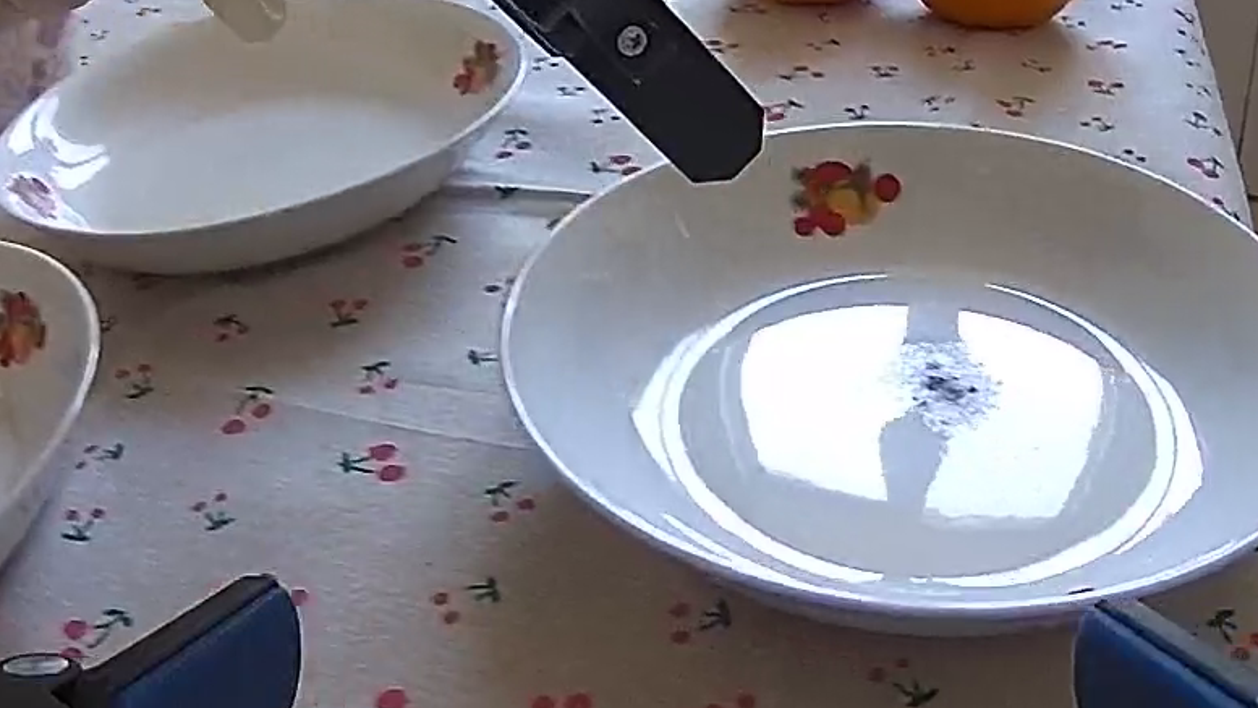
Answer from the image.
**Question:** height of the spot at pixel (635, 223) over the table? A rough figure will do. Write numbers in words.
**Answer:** twenty-eight millimetres

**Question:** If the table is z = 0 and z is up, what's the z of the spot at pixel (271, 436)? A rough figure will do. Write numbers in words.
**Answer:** zero millimetres

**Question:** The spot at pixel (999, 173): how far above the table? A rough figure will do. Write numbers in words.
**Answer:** twenty-seven millimetres

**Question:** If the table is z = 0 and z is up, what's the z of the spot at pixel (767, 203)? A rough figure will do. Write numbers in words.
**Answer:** twenty millimetres

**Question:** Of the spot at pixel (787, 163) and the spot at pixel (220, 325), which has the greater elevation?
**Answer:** the spot at pixel (787, 163)

